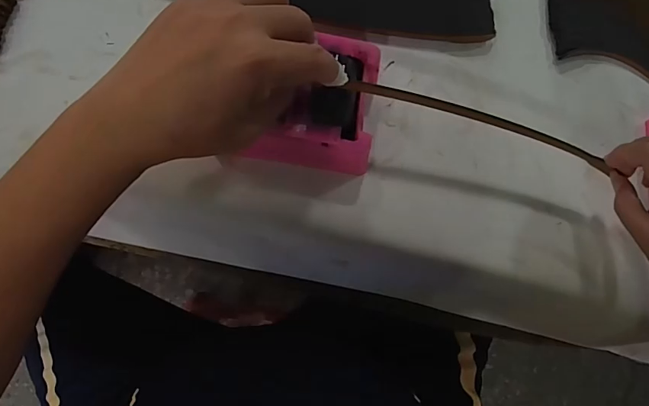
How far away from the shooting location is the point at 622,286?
1.261ft

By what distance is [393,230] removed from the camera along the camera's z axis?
1.144ft

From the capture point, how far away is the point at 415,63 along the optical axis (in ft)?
1.24

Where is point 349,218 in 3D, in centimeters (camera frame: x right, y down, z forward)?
(1.8, 1.1, 34.3)

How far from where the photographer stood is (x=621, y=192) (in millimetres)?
337

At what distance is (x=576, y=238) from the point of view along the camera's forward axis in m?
0.38

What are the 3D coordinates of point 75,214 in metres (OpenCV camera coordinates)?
(-0.135, 0.002, 0.231)

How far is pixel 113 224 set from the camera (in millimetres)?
376

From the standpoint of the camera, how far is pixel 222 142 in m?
0.25

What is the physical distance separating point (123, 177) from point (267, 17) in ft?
0.38

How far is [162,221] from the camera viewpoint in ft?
1.19

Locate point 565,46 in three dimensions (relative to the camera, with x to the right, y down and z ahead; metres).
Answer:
(0.240, -0.166, 0.406)

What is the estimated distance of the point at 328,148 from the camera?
0.32 m
